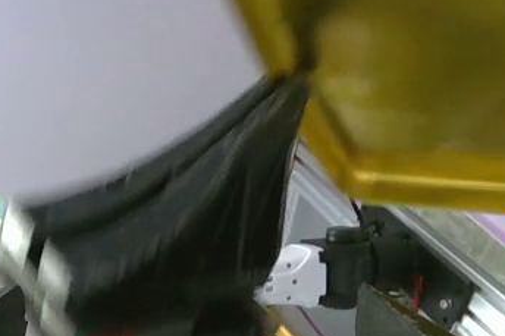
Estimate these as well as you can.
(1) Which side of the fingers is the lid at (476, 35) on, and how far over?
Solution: right by 9.1 centimetres
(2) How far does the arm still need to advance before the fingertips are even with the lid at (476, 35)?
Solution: 8.4 centimetres
